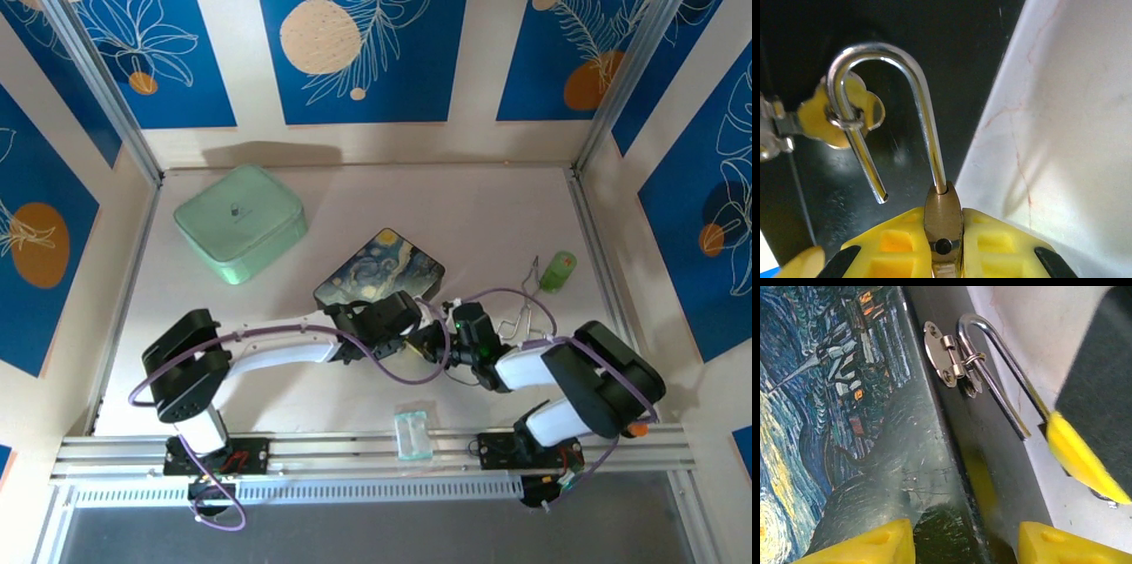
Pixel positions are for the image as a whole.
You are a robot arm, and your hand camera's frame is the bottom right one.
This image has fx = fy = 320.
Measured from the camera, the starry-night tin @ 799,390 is 135 millimetres away.
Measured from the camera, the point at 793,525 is 142 millimetres away.
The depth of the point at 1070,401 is 90 millimetres.
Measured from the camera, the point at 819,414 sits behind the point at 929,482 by 26 millimetres.
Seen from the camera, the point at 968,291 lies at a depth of 177 millimetres.
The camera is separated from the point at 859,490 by 122 millimetres.
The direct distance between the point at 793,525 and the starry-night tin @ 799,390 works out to 59 millimetres.
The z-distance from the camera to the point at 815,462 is 134 millimetres.
